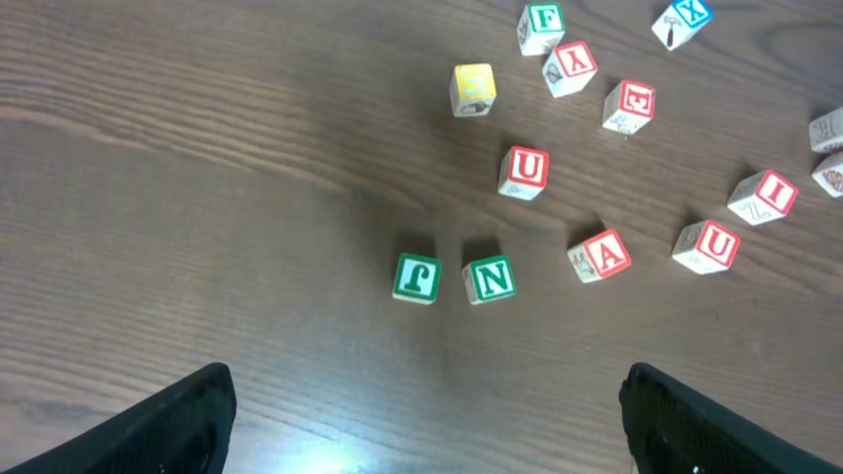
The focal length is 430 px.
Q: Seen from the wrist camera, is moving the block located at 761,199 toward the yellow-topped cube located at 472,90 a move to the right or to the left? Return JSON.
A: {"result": "left"}
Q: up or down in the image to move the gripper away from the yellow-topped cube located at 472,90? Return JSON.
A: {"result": "down"}
